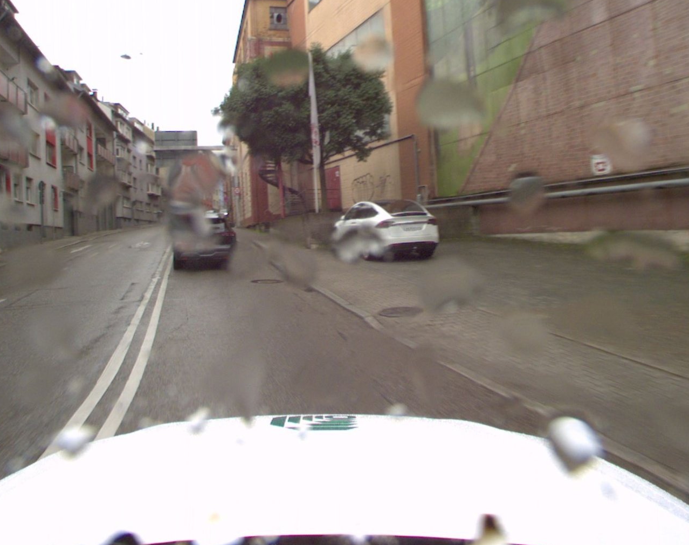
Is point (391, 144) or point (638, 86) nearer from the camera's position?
point (638, 86)

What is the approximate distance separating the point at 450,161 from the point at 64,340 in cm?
1868

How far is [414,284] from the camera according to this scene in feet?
35.9

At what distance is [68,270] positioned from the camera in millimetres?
16894

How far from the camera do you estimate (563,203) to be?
57.5ft

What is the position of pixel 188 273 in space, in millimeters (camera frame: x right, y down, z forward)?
(-4321, 21, 14130)

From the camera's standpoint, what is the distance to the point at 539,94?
18.1m

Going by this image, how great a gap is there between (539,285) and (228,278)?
758 centimetres

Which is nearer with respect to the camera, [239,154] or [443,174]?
[443,174]

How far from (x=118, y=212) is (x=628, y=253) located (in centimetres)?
5406

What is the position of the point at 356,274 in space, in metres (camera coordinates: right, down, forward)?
(0.26, 0.01, 12.82)

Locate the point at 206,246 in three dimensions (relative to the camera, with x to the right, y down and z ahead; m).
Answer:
(-3.77, -0.72, 13.86)

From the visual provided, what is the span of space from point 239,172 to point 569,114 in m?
34.2

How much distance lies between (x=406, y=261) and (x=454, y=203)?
8.09m

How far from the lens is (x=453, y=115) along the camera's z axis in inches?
873

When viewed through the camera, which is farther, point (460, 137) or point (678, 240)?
point (460, 137)

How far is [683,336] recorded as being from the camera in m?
6.60

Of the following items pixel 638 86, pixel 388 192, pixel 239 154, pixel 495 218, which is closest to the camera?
pixel 638 86

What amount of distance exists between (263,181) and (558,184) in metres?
21.4

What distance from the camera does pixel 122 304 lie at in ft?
31.5

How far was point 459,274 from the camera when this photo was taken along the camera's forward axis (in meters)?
12.3

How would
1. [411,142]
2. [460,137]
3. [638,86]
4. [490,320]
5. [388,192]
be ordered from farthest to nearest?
[388,192], [411,142], [460,137], [638,86], [490,320]

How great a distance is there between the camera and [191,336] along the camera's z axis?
7001 millimetres
